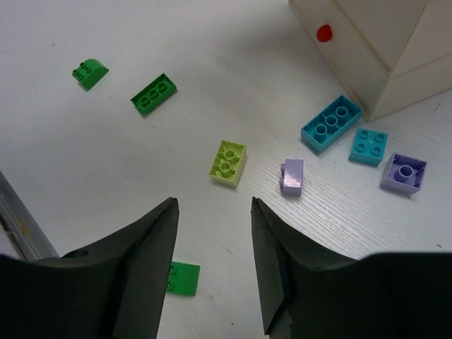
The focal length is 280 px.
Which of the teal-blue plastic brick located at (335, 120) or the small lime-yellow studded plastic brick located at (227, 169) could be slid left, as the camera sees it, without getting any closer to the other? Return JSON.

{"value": "the small lime-yellow studded plastic brick"}

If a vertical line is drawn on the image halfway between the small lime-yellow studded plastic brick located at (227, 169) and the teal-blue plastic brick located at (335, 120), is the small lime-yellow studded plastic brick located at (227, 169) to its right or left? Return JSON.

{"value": "left"}

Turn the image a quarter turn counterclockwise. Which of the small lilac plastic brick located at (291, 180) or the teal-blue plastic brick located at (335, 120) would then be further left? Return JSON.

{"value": "the teal-blue plastic brick"}

